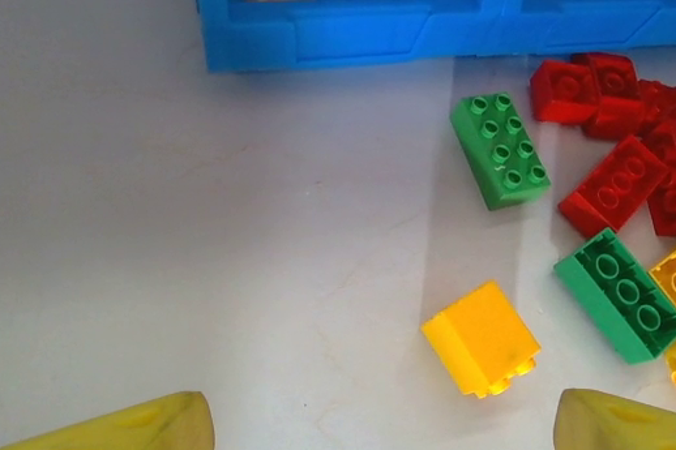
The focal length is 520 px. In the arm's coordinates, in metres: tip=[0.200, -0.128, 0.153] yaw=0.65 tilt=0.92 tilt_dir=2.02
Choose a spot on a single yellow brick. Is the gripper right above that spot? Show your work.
Single yellow brick: at (480, 338)
Where the gripper would land: (301, 447)
Gap right in the picture: about 0.072 m
Gap up in the picture: about 0.043 m
Picture right, in the arm's axes = (cos(yaw), sin(yaw)) = (cos(0.65), sin(0.65)) = (0.796, 0.605)
Picture up, in the arm's axes = (-sin(yaw), cos(yaw)) = (-0.605, 0.796)
Move = gap right * picture right + gap up * picture up = 0.072 * (0.796, 0.605) + 0.043 * (-0.605, 0.796) = (0.031, 0.078) m
Target = tip + move = (0.200, -0.128) + (0.031, 0.078) = (0.231, -0.050) m
Length of the move = sqrt(0.031^2 + 0.078^2) = 0.084 m
Lined up (within 0.02 m)? 0.084 >= 0.02, so no
